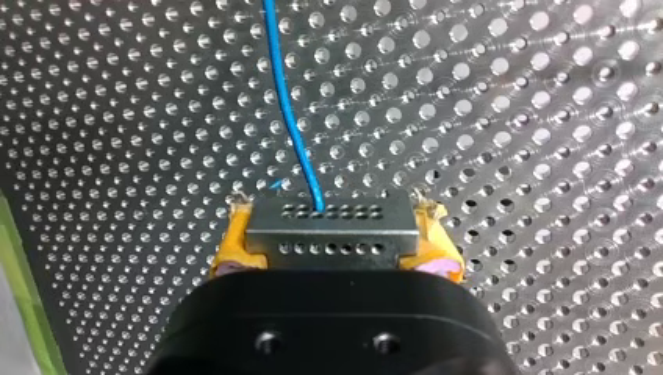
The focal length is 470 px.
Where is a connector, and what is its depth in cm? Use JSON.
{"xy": [333, 219], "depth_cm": 12.1}
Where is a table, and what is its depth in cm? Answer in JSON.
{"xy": [507, 117], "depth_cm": 26.0}
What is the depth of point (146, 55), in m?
0.33
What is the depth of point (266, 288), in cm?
8.5
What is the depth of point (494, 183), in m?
0.28
